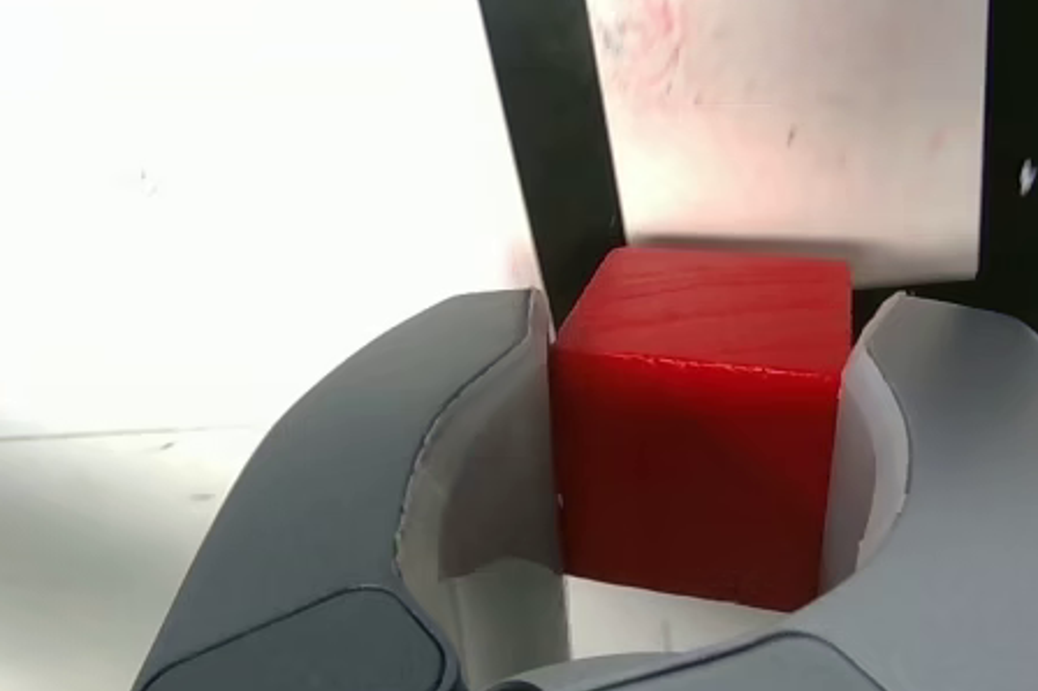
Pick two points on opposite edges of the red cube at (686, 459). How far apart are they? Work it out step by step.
Actual size: about 5.5 cm
Opposite edges: (668, 593), (715, 250)
Apparent size = sqrt((715 - 668)^2 + (593 - 250)^2) = 346 px
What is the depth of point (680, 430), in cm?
12.1
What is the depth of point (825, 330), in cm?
12.2
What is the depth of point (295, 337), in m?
0.198
